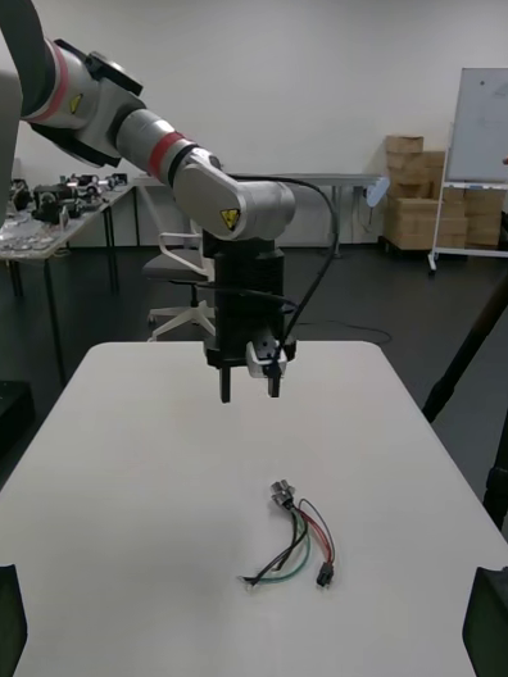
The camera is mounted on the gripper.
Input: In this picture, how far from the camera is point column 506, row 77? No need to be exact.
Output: approximately 392cm
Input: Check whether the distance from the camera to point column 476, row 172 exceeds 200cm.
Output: yep
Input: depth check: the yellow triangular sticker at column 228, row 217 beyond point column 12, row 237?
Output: nope
